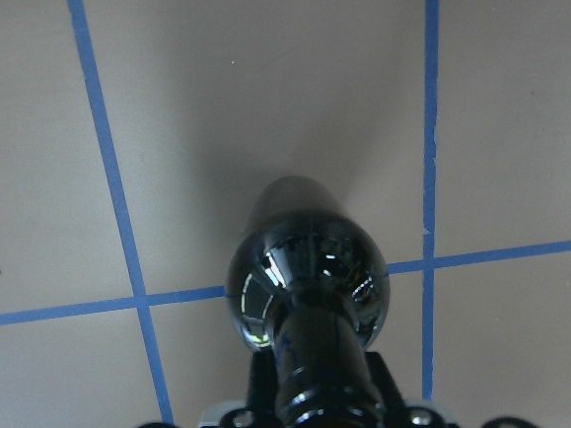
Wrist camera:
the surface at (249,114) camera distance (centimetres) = 33.2
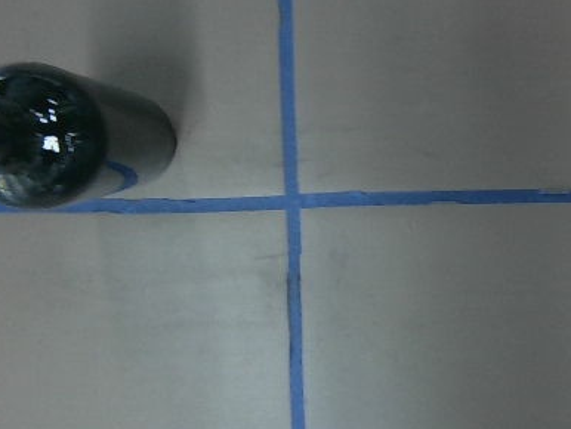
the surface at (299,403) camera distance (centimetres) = 49.8
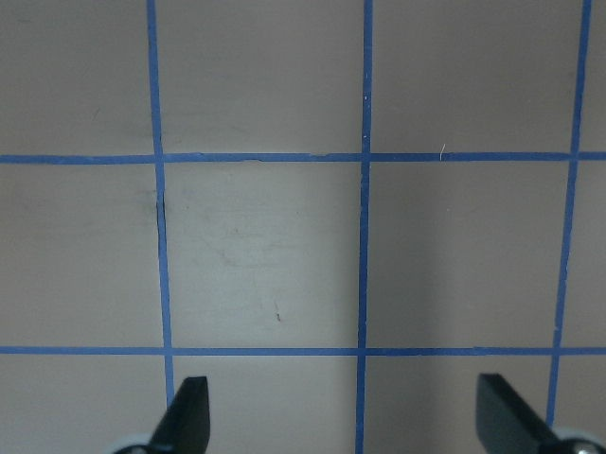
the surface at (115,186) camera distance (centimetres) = 51.4
